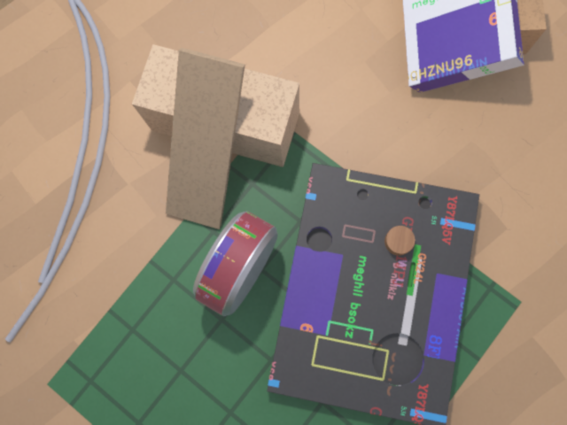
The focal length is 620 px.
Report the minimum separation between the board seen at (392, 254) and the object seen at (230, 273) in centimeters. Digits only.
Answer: 1.9
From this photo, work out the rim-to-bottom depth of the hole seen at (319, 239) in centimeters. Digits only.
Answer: 1.0
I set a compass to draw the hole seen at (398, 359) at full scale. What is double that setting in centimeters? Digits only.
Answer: 4.4
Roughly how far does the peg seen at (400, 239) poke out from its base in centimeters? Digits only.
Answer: 1.3
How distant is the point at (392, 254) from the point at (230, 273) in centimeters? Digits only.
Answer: 15.1
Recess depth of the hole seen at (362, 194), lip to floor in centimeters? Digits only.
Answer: 0.5
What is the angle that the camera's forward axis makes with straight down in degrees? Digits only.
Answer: 11
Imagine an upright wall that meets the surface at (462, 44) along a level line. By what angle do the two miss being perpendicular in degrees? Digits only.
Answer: 35
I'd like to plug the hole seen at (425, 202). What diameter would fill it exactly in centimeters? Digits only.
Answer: 1.2
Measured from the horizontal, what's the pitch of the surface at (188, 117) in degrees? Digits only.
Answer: 46
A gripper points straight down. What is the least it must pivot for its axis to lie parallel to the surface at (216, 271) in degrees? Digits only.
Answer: 70
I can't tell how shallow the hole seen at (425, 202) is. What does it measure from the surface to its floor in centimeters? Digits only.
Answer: 0.8
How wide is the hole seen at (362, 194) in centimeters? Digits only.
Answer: 1.0
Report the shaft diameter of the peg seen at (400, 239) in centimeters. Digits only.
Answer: 2.4
